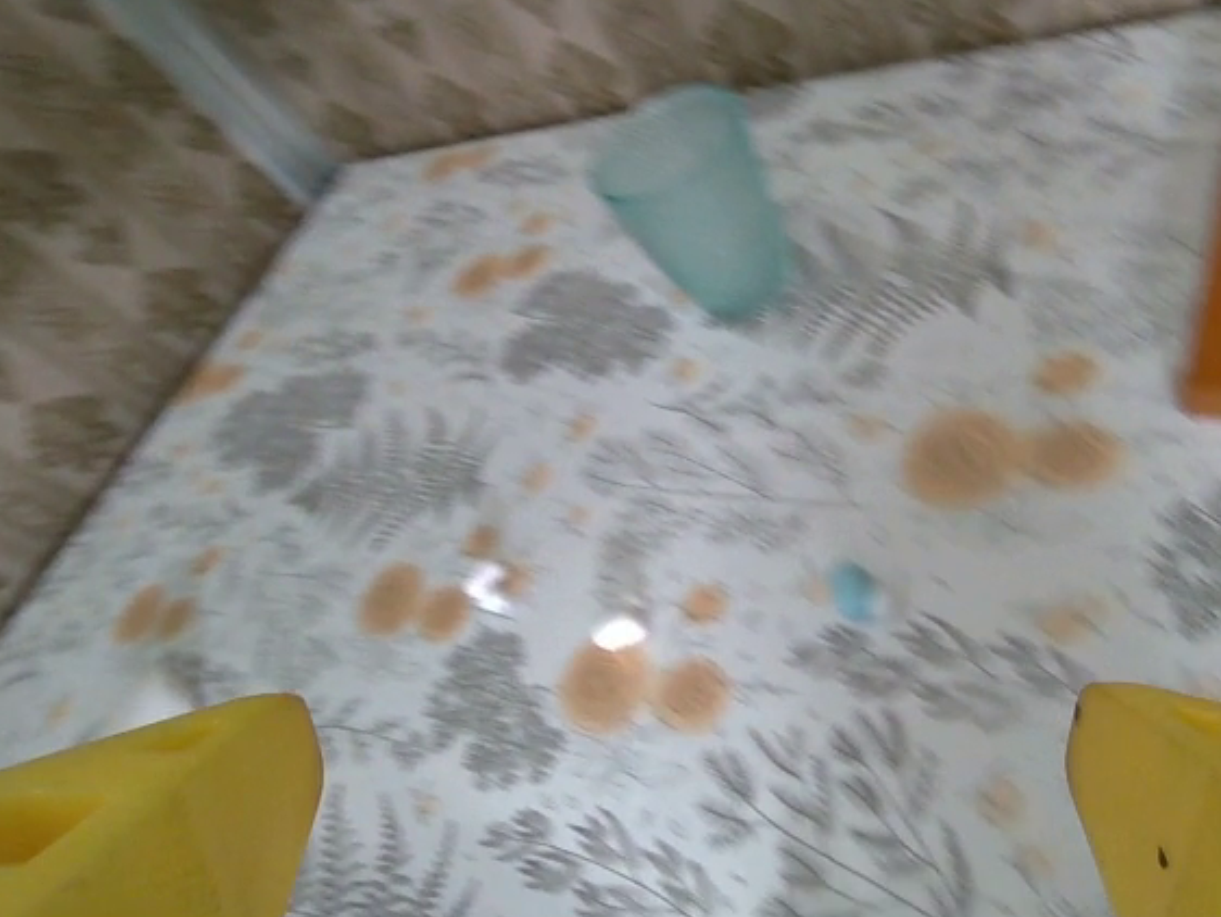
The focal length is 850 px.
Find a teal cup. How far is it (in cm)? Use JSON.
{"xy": [681, 172], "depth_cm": 40.4}
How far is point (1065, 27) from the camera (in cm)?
47.3
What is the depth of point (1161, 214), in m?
0.367
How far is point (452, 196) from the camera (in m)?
0.673
